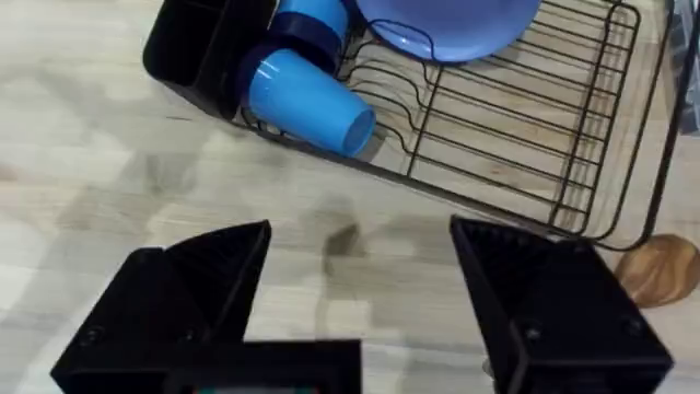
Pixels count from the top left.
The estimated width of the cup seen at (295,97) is 6.5cm.
